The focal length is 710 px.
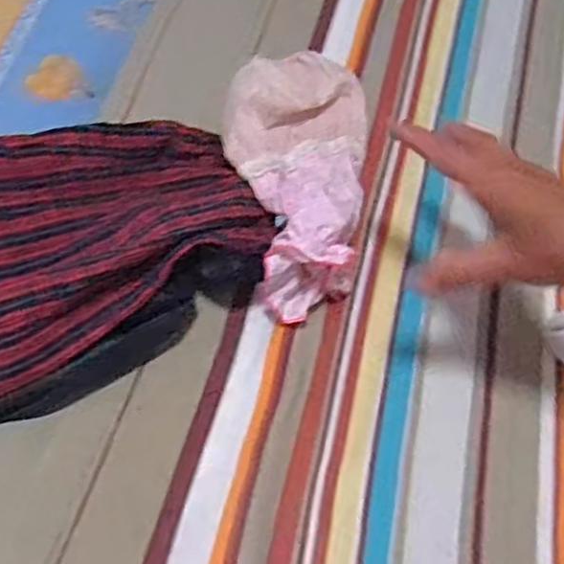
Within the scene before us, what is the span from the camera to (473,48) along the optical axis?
2.150ft

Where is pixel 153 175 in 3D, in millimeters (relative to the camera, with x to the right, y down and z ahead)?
(-94, -78, 516)

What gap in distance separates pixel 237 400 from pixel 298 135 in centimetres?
23.1

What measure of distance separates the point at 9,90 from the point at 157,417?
13.86 inches

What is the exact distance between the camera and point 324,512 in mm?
469

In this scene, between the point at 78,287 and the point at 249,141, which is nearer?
the point at 78,287

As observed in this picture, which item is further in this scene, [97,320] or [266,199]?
[266,199]

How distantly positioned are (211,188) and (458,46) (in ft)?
0.987

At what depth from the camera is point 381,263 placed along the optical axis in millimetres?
547

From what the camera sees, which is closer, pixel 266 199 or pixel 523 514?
pixel 523 514

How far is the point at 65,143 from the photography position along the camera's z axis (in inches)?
19.47

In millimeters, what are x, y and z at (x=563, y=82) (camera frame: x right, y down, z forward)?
(256, -181, 634)

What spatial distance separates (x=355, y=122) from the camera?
604 mm

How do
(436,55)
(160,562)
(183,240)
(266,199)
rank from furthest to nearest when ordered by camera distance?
(436,55)
(266,199)
(183,240)
(160,562)

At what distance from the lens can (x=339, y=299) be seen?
0.533 m

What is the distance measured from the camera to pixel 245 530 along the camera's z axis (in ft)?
1.493

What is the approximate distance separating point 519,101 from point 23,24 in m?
0.478

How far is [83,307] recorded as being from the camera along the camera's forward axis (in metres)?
0.462

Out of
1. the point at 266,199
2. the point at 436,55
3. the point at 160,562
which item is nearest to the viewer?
the point at 160,562

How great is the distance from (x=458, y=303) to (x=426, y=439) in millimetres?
103

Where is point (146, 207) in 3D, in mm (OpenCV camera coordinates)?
(-93, -52, 487)

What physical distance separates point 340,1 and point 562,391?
412mm

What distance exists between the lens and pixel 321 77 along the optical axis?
59.8cm
